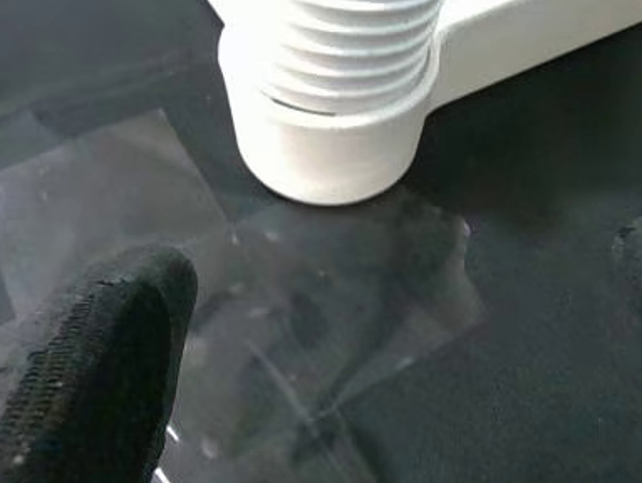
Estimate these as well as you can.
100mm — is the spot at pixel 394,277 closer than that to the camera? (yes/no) no
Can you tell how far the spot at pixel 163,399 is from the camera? 88mm
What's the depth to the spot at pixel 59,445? 66mm
